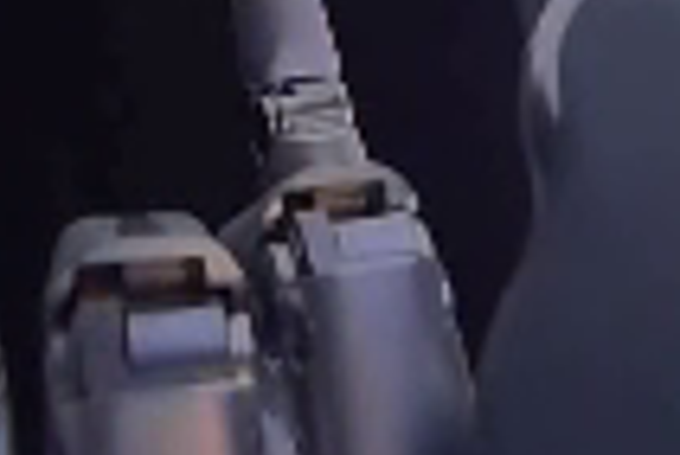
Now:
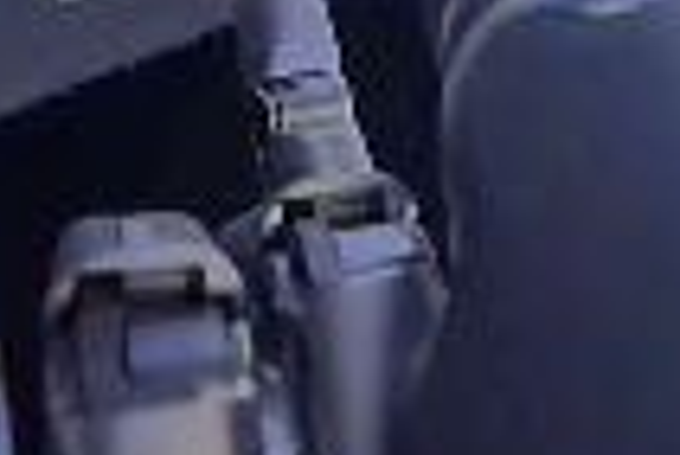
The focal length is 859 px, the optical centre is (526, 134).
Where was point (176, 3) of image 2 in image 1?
out of view
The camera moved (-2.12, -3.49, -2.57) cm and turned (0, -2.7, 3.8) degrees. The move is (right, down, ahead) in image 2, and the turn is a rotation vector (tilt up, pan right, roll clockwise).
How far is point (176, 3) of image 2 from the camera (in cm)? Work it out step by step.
Same point in image 1: out of view, so can't triangulate
Depth by eye: about 22.8 cm
